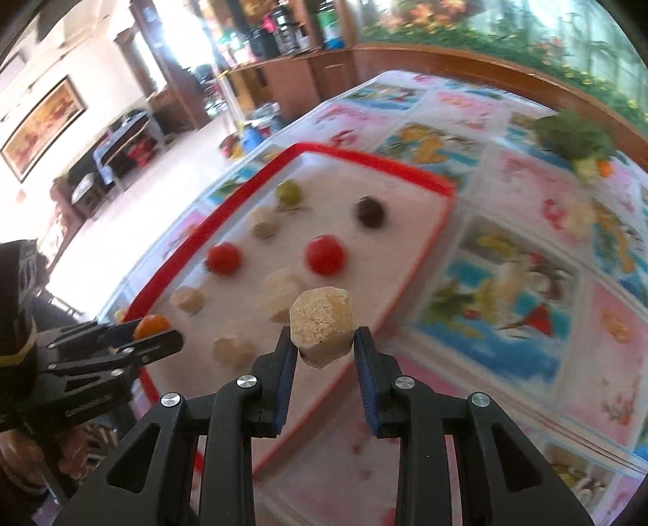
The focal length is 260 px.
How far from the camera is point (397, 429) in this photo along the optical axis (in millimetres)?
60

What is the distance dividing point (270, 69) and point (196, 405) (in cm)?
170.3

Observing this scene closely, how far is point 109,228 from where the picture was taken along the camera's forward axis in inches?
81.82

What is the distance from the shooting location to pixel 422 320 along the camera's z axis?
0.168 meters

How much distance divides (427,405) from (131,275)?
1.132ft

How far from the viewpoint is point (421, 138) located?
29.0 cm

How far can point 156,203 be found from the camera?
1987mm

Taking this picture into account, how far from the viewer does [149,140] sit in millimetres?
2891

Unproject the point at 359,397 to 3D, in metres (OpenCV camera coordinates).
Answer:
(0.023, 0.087, 0.148)

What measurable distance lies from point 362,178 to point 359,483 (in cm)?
27.1

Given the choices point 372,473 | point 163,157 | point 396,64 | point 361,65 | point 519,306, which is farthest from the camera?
point 163,157

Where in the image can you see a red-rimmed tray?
(424, 244)

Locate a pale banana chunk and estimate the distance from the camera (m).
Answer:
(321, 325), 0.106 m

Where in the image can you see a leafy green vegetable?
(576, 136)

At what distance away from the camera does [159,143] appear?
2852 mm

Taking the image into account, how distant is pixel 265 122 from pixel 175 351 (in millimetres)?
1723

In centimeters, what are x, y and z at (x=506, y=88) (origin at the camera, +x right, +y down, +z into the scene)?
(77.3, -74.7, 67.7)

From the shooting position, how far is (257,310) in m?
0.200

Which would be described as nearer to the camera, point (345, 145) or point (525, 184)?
point (525, 184)

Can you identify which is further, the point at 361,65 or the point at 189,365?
the point at 361,65
